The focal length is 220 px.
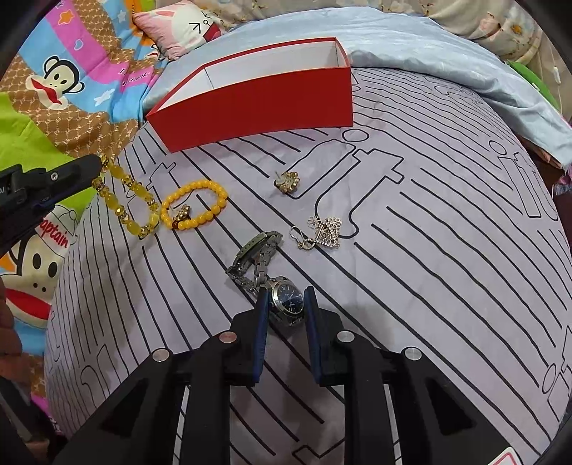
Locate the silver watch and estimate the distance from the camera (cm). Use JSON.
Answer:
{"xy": [286, 302], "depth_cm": 11.7}

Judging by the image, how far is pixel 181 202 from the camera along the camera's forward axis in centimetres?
19.6

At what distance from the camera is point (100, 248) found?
19.9 centimetres

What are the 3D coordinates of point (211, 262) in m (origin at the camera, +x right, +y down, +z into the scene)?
(-0.056, 0.016, 0.158)

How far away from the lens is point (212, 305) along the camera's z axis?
14.2 centimetres

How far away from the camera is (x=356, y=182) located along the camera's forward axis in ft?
0.532

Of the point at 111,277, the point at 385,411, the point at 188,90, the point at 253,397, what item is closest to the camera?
the point at 385,411

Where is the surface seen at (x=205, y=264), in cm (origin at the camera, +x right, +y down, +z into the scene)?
(-6.2, 1.8, 15.8)

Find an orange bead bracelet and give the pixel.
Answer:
(195,206)

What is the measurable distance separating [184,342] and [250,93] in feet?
0.708

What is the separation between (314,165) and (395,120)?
0.112 metres

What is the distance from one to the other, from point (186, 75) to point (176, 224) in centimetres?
41.3

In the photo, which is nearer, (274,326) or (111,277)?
(274,326)

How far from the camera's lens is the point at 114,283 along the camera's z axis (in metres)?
0.171

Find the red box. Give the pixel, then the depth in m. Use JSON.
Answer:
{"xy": [257, 104], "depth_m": 0.183}

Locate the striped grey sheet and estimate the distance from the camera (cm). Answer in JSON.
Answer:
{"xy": [429, 250], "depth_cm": 12.5}

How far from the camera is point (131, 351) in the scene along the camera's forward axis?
0.442 feet

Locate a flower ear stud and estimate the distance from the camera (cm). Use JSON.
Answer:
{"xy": [286, 181], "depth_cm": 17.3}

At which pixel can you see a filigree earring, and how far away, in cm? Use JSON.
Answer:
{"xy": [322, 231], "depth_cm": 15.0}

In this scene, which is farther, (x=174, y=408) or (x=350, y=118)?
(x=350, y=118)

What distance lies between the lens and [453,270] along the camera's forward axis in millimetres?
115

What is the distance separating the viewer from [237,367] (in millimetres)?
65

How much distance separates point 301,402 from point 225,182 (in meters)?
0.183
